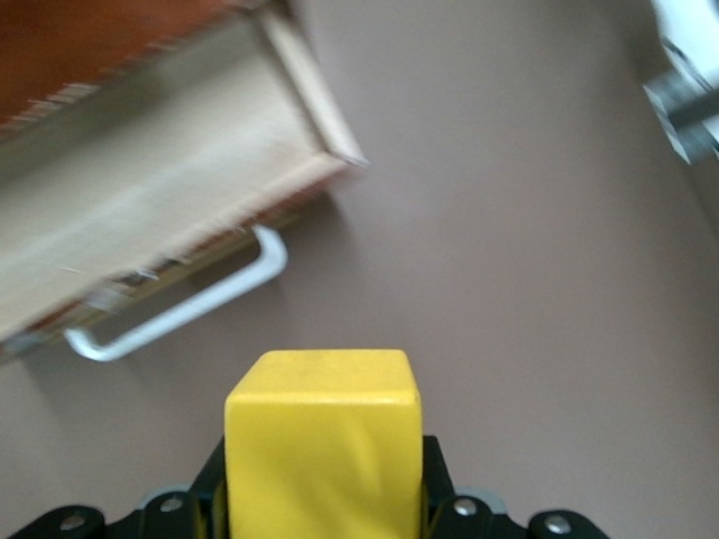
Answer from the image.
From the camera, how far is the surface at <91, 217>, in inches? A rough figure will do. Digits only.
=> 16
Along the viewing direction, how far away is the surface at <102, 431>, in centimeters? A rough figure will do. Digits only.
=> 52
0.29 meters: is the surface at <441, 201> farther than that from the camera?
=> yes
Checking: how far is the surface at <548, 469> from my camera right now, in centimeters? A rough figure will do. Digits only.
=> 53
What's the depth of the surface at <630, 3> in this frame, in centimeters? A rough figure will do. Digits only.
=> 49
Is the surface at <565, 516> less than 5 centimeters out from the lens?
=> no
